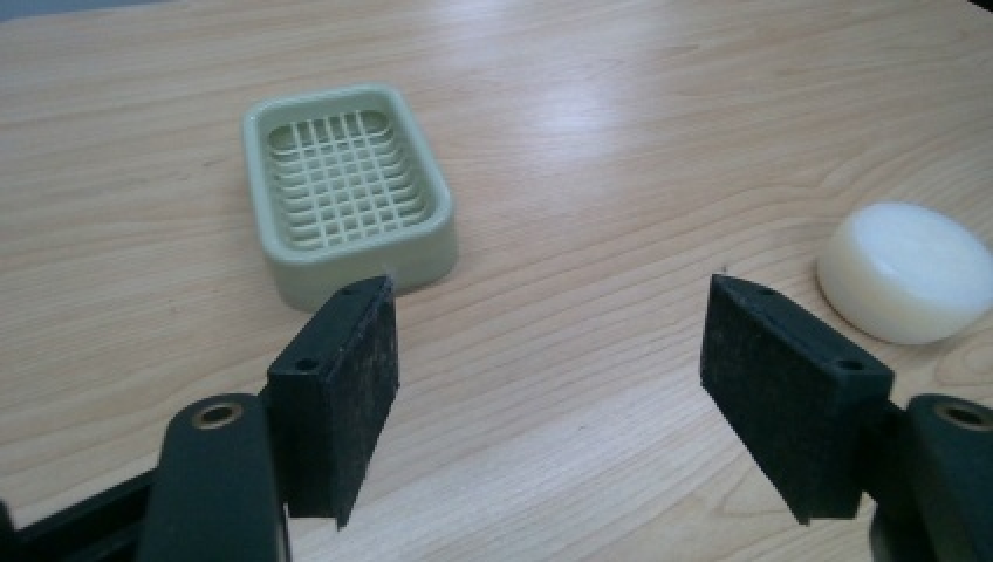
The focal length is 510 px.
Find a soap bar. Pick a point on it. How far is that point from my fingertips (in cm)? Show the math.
Where the fingertips would meet: at (540, 315), depth ≈ 11.4 cm
Soap bar: at (902, 272), depth ≈ 21.8 cm
Ahead = object depth - fingertip depth = 21.8 - 11.4 = 10.4 cm
Right of the fingertips ≈ 16.6 cm
Down from the fingertips ≈ -1.1 cm
Straight-line distance = sqrt(ahead^2 + right^2 + down^2) = sqrt(10.4^2 + 16.6^2 + (-1.1)^2) = 19.6 cm
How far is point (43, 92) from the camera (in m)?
0.32
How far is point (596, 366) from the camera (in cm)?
22.2
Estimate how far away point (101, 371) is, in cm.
20.8
